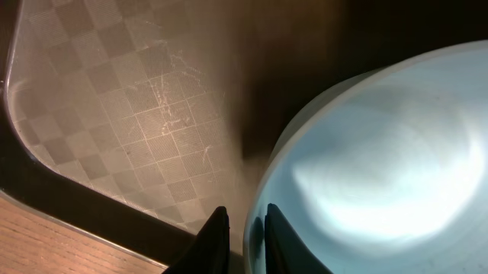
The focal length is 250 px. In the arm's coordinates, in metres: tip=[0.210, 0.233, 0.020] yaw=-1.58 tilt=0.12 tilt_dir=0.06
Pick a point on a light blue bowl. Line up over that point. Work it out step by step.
Light blue bowl: pixel (375, 181)
Where the gripper would land: (241, 226)
Offset right in the image ≈ 0.062 m
Offset up in the image ≈ 0.007 m
Image right, in the arm's axes = (cos(yaw), sin(yaw)) = (cos(-1.58), sin(-1.58)) = (-0.009, -1.000)
Image up, in the arm's axes = (-sin(yaw), cos(yaw)) = (1.000, -0.009)
Move = offset right · image right + offset up · image up = 0.062 · (-0.009, -1.000) + 0.007 · (1.000, -0.009) = (0.006, -0.062) m
Goal = tip + move = (0.210, 0.233) + (0.006, -0.062) = (0.216, 0.171) m
Length of the move = √(0.006² + (-0.062)²) = 0.062 m
Lined up before the move (within 0.02 m)? 0.062 ≥ 0.02, so no
